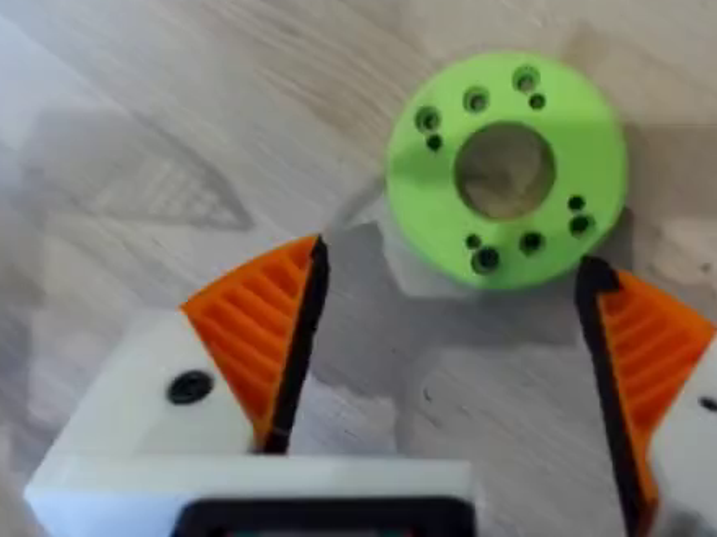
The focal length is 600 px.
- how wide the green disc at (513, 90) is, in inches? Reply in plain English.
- Width-wise, the green disc at (513, 90) comes in at 3.4 inches.
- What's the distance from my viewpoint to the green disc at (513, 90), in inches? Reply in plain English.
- From the lens, the green disc at (513, 90) is about 8.4 inches away.
